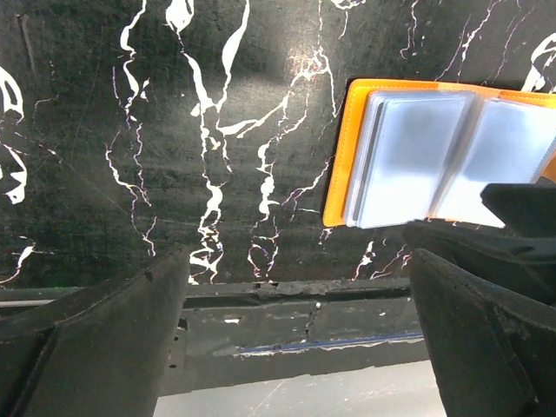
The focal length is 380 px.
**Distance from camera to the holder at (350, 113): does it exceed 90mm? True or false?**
true

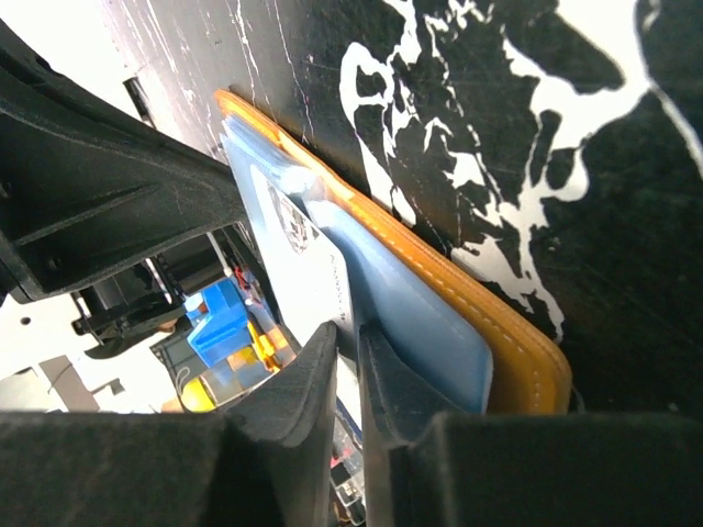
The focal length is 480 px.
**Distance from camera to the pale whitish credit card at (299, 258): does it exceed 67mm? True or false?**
true

